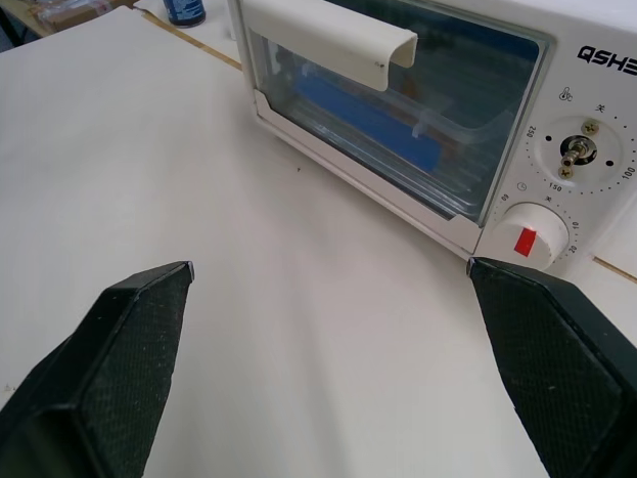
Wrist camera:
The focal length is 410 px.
> Compute the depth of the spot at (182, 167) in camera coordinates. In meters, please.
About 0.420 m.
> Which of the spot at (264, 92) and the spot at (409, 319) is at the front, depth-wise?
The spot at (409, 319).
> If I drew a straight line from the spot at (409, 319) to the spot at (395, 333), how long would it be in meters?
About 0.015 m.
> Straight-line distance, the spot at (203, 184) to the spot at (264, 92) in meters?
About 0.107 m.
